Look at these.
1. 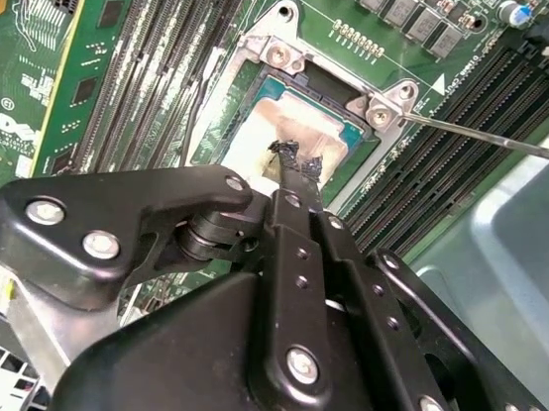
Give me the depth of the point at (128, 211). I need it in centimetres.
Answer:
8.0 cm
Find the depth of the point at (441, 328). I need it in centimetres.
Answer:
10.4 cm
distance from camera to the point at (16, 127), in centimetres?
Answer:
16.4 cm
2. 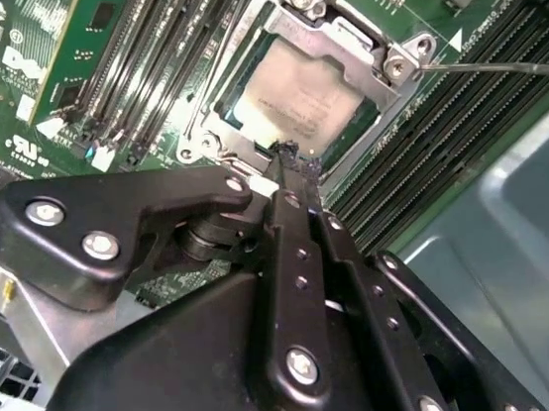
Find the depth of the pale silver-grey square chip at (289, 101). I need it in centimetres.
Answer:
16.0 cm
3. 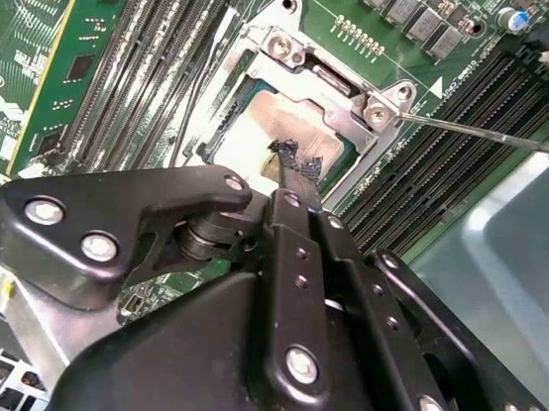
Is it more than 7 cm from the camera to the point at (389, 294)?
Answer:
Yep
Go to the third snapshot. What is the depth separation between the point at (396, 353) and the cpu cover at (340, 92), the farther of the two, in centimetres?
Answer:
7.5 cm
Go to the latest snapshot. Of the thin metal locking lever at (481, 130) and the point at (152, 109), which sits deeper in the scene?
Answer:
The point at (152, 109)
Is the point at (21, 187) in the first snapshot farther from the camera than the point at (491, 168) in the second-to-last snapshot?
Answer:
Nope
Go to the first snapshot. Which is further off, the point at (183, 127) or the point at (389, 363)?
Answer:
The point at (183, 127)
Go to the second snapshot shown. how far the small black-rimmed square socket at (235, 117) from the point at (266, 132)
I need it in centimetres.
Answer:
1.4 cm
